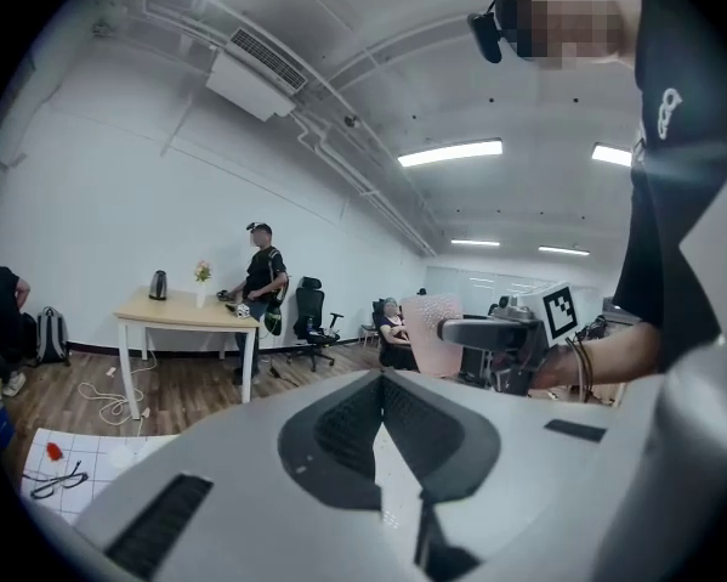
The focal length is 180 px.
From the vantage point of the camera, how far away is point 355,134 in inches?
82.05

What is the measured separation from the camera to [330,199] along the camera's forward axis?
2.79 meters

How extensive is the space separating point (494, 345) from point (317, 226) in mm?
2859

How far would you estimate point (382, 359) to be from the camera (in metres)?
2.21

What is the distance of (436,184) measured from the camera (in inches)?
132.57

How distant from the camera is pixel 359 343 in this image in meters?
3.84

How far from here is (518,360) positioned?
17.0 centimetres

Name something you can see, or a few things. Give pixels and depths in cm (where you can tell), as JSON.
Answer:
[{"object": "glasses", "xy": [52, 482]}, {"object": "person", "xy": [265, 276], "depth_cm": 171.0}, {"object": "cup", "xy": [427, 333], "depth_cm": 21.9}]

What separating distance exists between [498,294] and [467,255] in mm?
1468

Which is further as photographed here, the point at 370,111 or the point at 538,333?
the point at 370,111

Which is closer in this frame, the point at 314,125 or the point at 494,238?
the point at 314,125

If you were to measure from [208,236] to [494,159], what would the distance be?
4153 millimetres

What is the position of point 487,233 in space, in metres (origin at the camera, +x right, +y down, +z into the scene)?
(3.606, -1.651, 4.541)

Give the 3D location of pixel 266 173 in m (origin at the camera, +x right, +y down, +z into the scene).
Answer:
(-1.247, -1.465, 1.926)

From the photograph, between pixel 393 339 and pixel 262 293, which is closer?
pixel 262 293

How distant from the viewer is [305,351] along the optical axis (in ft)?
8.61

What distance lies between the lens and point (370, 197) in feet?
9.66

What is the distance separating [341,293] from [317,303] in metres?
0.69
